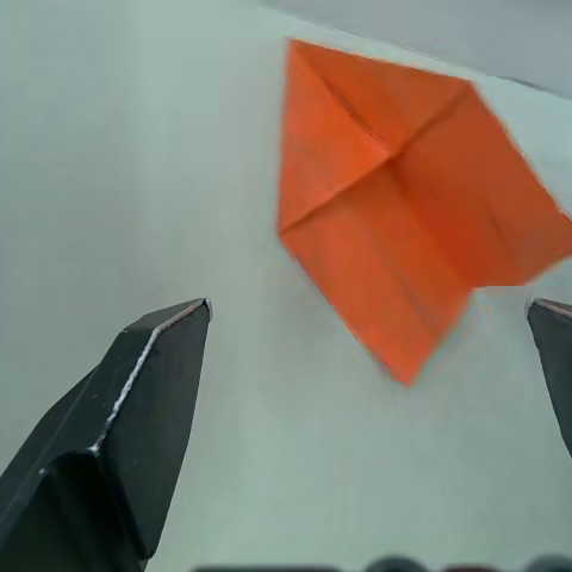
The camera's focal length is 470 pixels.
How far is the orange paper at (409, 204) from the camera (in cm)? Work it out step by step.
Actual size ~ 14.7 cm
Edges: (289, 56), (476, 286)
Size in the image = sqrt((476 - 289)**2 + (286 - 56)**2) = 296 px
Depth = focal length * actual size / size in the image = 470 * 14.7 / 296 = 23.3 cm
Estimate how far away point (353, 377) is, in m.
0.193
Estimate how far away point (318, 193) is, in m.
0.208
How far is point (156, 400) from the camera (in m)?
0.072
